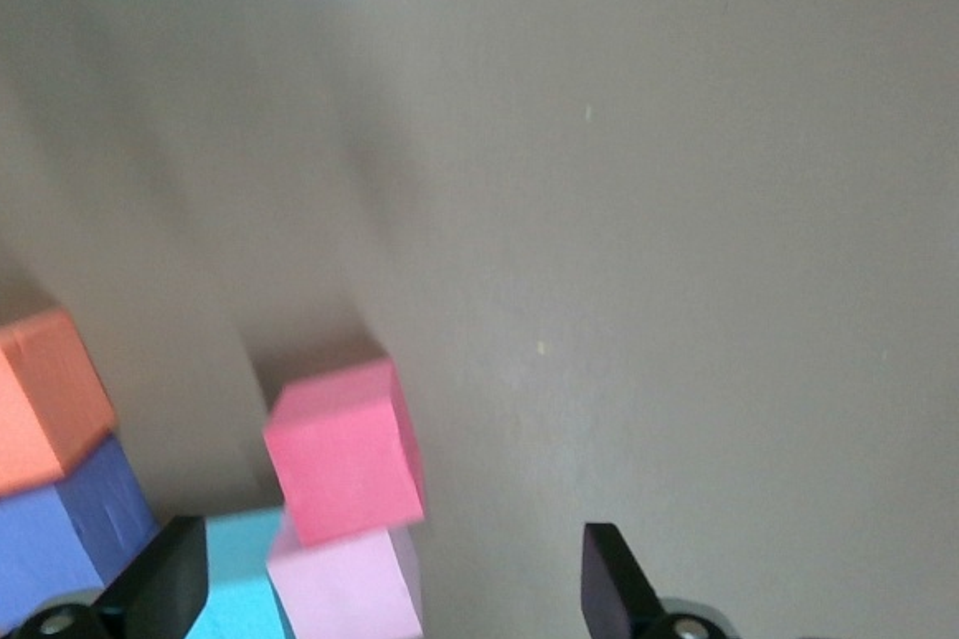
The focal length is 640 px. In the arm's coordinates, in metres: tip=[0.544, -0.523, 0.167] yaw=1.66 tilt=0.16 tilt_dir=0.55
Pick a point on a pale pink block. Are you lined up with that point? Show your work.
Pale pink block: at (344, 595)
Spot straight below the gripper: (393, 400)
Error right in the image ~ -0.025 m
Error up in the image ~ -0.091 m
Image right, in the arm's axes = (cos(yaw), sin(yaw)) = (cos(1.66), sin(1.66)) = (-0.089, 0.996)
Image up, in the arm's axes = (-sin(yaw), cos(yaw)) = (-0.996, -0.089)
Move = error right * image right + error up * image up = -0.025 * (-0.089, 0.996) + (-0.091) * (-0.996, -0.089) = (0.093, -0.017) m
Goal = tip + move = (0.544, -0.523) + (0.093, -0.017) = (0.637, -0.540) m
Distance to move = sqrt(0.093**2 + (-0.017)**2) = 0.095 m
Lined up (within 0.02 m)? 0.095 >= 0.02, so no
